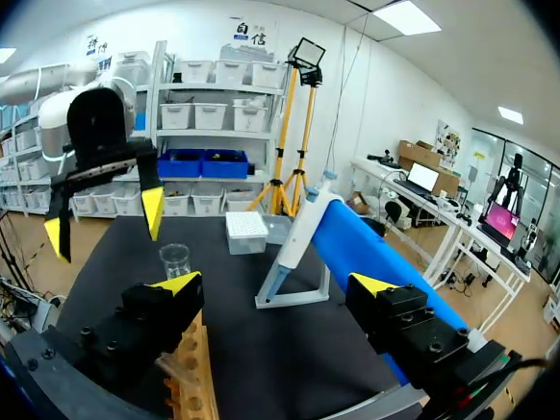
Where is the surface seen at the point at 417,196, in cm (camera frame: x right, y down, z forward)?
(118.5, -10.9, 146.5)

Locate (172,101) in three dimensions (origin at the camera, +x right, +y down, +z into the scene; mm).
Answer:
(-1117, -1129, 1683)

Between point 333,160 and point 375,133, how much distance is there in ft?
2.69

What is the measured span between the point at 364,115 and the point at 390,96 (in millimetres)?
622

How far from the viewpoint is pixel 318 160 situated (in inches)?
99.89

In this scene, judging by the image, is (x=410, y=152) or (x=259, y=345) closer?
(x=259, y=345)

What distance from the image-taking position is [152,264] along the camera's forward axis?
1.432 ft

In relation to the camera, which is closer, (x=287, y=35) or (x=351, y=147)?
(x=287, y=35)

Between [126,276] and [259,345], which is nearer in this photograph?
[259,345]

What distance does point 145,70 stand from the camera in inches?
49.30

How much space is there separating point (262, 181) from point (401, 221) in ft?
6.39

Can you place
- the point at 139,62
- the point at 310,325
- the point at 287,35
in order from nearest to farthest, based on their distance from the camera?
the point at 310,325
the point at 139,62
the point at 287,35

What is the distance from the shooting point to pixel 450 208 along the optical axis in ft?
3.85

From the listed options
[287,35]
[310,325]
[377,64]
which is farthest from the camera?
[377,64]

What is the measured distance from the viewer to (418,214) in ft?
8.17

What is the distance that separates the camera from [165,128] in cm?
148.1

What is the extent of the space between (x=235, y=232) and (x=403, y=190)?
164.6cm

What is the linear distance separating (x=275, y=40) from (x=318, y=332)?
8.399 ft

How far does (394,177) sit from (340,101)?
1179 millimetres

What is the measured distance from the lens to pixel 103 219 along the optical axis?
1651 mm

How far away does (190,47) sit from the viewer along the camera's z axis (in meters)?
1.51

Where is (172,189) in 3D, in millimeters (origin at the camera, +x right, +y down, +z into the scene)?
(-1165, -215, 1987)

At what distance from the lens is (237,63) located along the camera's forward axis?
54.46 inches
